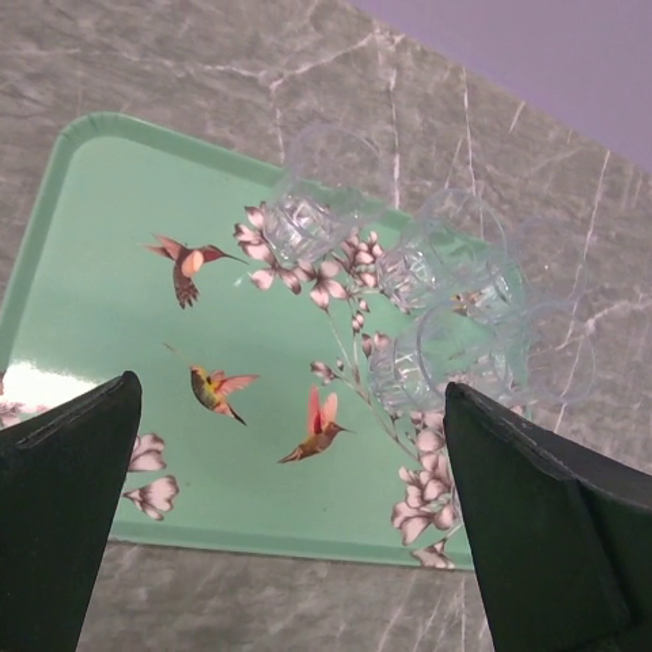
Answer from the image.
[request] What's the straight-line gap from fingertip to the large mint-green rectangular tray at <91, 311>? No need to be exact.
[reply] About 28 cm
